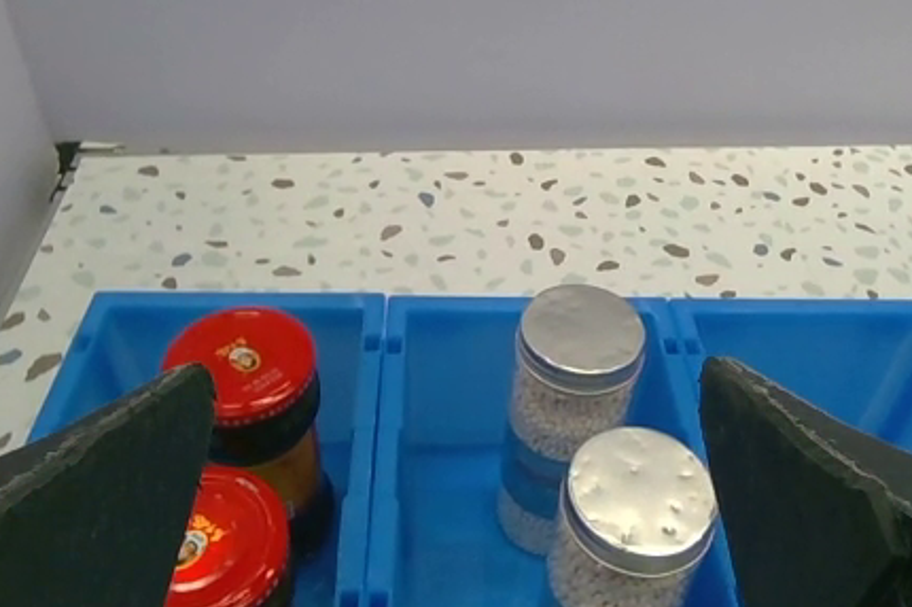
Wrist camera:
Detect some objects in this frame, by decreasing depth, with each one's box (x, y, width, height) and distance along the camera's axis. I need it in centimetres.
jar with red lid: [163, 308, 172, 248]; 36.6 cm
clear jar with silver lid: [498, 284, 147, 270]; 36.5 cm

